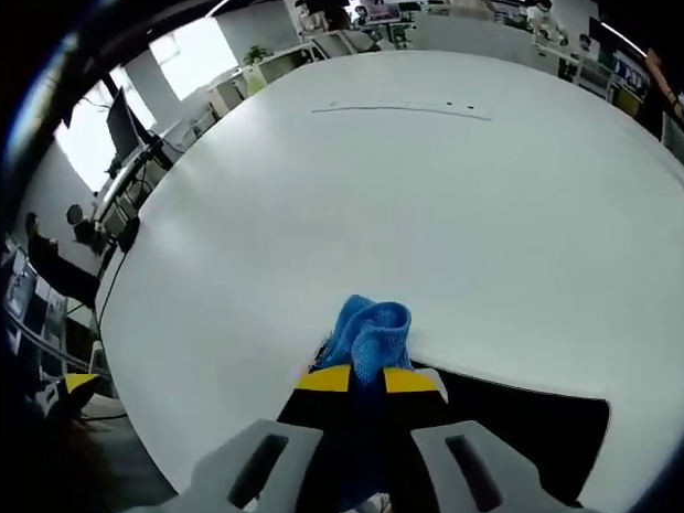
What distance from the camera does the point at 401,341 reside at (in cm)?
10.3

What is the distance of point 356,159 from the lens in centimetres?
25.2

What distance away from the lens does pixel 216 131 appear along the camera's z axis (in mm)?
540

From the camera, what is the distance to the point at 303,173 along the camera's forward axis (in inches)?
10.43

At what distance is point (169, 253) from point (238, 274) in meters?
0.172

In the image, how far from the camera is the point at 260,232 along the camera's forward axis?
0.231m

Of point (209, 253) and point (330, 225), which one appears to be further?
point (209, 253)

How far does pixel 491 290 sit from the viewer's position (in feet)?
0.451

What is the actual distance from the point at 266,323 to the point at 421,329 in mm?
118

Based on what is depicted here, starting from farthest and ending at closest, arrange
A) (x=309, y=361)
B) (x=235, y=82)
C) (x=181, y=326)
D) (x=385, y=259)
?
(x=235, y=82)
(x=181, y=326)
(x=385, y=259)
(x=309, y=361)

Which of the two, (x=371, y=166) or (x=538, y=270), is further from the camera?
(x=371, y=166)

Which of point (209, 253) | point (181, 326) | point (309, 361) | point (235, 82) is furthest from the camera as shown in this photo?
point (235, 82)

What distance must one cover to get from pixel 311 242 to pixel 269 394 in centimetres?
13.1

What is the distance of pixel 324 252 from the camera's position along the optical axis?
194mm

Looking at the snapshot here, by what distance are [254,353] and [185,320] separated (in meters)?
0.105

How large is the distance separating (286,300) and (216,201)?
0.216 m

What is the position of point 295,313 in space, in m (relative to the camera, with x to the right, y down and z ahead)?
(-0.036, 0.044, 0.171)

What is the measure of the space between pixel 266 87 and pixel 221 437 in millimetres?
1036

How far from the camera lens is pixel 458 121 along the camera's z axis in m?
0.254

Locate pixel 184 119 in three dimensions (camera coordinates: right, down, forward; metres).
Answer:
(-2.889, -2.499, 2.951)

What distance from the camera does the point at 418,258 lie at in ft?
0.548

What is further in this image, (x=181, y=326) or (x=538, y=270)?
(x=181, y=326)

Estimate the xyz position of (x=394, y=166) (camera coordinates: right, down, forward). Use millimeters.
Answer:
(55, -97, 230)
